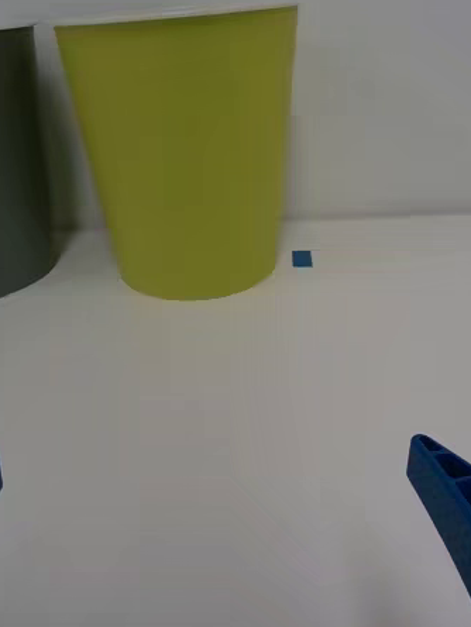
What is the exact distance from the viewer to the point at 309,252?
56.9cm

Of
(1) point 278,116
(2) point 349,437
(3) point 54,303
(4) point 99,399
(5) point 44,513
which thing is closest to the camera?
(5) point 44,513

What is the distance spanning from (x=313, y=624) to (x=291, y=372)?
179mm

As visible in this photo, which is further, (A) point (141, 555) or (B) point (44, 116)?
(B) point (44, 116)

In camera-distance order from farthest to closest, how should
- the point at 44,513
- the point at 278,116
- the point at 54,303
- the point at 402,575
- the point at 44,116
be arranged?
1. the point at 44,116
2. the point at 54,303
3. the point at 278,116
4. the point at 44,513
5. the point at 402,575

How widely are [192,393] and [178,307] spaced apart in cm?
12.2

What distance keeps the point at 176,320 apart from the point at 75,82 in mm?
204

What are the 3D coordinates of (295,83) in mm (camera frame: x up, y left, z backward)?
(237, -61, -566)

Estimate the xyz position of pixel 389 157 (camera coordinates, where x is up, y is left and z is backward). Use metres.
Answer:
(0.173, -0.169, -0.613)

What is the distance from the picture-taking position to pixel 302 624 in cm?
24.0

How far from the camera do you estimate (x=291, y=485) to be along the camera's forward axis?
306 mm

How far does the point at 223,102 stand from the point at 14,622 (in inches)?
13.39

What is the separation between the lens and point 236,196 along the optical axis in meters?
0.45

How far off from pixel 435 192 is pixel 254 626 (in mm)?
529

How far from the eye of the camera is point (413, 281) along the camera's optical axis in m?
0.50

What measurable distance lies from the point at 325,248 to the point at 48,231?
28.2cm

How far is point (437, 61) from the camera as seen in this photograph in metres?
0.56

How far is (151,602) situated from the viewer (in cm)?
25.0

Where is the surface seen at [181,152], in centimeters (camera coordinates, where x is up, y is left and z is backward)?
(12.1, 4.1, -41.2)

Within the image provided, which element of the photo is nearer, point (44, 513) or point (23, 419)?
point (44, 513)

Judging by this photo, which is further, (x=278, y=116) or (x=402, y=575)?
(x=278, y=116)

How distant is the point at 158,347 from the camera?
42.9 cm

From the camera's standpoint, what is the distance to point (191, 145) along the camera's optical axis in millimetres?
409
